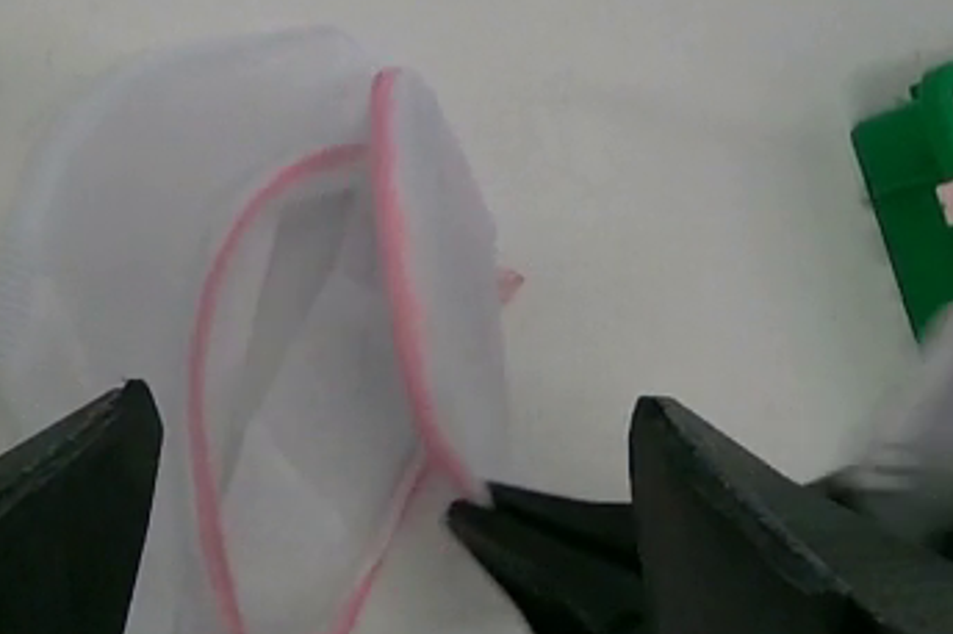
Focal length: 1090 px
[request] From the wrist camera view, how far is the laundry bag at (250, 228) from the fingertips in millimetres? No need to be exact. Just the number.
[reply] 228
